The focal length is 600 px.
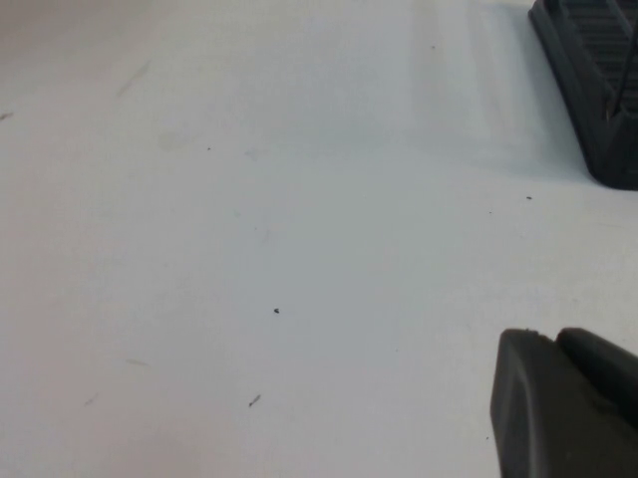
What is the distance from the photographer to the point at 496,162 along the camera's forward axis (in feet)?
1.163

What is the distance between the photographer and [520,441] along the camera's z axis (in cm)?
9.6

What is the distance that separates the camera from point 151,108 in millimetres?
420

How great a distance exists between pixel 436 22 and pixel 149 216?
0.963 feet

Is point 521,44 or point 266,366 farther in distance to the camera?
point 521,44

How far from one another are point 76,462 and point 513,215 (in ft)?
0.771

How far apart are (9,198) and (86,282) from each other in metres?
0.095

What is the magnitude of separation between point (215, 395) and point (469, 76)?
0.962 ft

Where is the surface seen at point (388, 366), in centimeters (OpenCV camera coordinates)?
(2.8, 5.2, 25.6)

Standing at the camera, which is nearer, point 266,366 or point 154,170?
point 266,366

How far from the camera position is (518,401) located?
0.102 metres

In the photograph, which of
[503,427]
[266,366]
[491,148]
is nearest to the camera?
[503,427]

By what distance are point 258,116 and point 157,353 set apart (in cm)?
19.4

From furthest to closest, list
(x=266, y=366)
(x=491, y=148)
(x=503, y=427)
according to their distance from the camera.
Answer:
(x=491, y=148)
(x=266, y=366)
(x=503, y=427)

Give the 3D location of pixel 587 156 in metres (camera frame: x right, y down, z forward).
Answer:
(0.153, -0.051, 0.352)

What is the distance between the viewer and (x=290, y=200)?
340 mm

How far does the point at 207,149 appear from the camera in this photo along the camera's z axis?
0.379 m

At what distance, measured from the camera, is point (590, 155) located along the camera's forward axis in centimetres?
34.7

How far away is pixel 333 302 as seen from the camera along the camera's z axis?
11.18 inches

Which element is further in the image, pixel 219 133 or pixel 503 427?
pixel 219 133

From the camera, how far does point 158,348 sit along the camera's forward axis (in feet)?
0.889

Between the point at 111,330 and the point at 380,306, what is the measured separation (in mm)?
124

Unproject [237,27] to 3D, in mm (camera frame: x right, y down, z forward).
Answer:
(-69, -181, 507)
